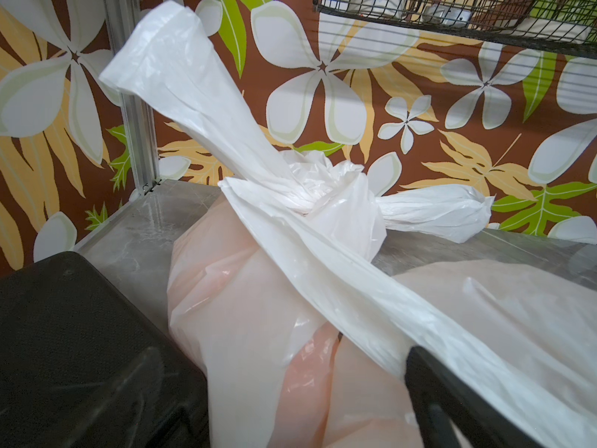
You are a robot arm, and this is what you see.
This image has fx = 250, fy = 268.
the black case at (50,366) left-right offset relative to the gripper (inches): left: 5
